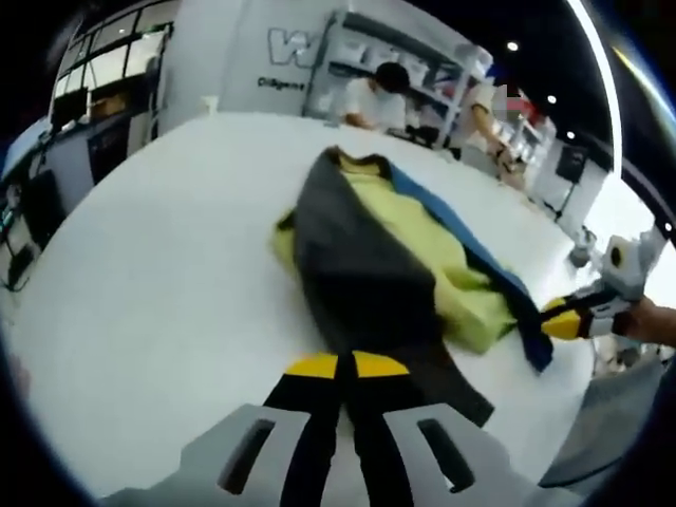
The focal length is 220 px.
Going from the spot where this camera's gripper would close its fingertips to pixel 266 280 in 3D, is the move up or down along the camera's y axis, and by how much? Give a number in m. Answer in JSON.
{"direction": "up", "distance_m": 0.031}

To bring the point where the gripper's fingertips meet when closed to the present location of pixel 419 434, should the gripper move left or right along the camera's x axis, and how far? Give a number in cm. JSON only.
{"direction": "right", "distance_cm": 2.4}

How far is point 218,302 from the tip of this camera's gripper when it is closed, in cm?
8.6

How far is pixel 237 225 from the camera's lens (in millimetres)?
201

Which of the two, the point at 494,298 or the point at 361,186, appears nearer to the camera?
the point at 494,298

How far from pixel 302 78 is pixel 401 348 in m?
2.71

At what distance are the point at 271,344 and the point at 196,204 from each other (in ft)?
0.60

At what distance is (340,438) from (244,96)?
2732 millimetres

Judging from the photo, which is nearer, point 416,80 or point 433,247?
point 433,247

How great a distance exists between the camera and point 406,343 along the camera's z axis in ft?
0.44

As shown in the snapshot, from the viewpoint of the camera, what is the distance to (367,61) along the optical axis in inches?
61.04

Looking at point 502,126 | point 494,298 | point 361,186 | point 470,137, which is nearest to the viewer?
point 494,298

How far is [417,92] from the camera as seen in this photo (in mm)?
2158

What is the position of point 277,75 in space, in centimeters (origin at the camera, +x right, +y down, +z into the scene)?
(-70.9, -193.6, 179.4)

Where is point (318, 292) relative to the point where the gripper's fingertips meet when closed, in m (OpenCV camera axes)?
(-0.013, -0.027, 0.014)

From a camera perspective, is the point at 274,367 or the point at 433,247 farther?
the point at 433,247

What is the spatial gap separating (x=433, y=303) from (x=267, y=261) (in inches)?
5.27

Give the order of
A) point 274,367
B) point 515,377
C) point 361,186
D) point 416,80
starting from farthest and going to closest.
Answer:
point 416,80
point 361,186
point 515,377
point 274,367

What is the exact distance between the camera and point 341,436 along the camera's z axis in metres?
0.09

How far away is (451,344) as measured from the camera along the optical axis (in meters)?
0.16

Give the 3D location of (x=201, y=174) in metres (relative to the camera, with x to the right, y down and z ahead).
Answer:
(-0.202, -0.113, 0.261)

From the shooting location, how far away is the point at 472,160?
1.31 m

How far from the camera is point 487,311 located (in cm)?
17.7

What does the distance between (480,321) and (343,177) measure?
9.14 inches

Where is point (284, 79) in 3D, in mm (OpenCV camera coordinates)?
(-633, -1903, 1854)

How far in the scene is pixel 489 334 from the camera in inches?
5.90

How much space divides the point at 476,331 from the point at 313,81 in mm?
2703
